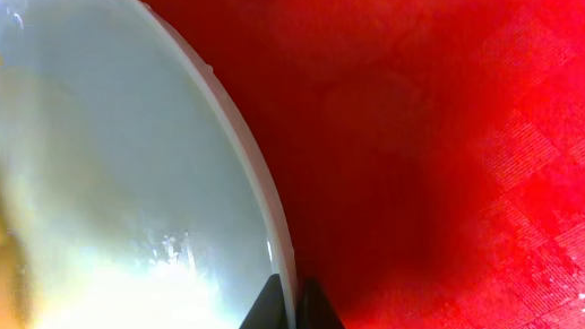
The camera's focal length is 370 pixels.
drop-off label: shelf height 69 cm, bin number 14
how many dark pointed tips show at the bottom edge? two
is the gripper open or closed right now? it looks nearly closed, with the two tips close together around the pale rim.
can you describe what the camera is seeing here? a smooth, pale, shiny object with a curved rim fills the left side, with bright glare near the bottom. the rest is a bright red surface with a faint patterned texture and a darker shadow beside the rim. two dark pointed tips poke in at the bottom edge.
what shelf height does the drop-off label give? 69 cm
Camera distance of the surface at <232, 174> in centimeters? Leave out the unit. 9.6
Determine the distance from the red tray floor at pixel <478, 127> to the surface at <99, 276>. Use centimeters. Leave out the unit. 12.8
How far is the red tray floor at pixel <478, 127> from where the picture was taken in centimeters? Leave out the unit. 7.4
